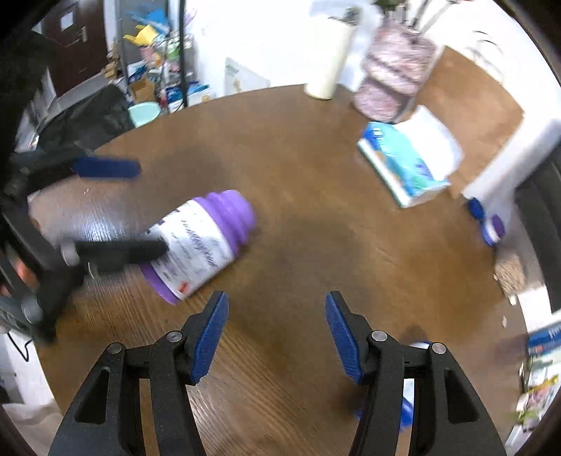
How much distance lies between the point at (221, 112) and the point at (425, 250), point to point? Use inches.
Approx. 15.1 inches
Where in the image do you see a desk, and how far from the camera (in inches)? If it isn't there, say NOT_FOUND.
(315, 196), 10.1 inches
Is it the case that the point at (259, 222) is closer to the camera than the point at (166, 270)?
No
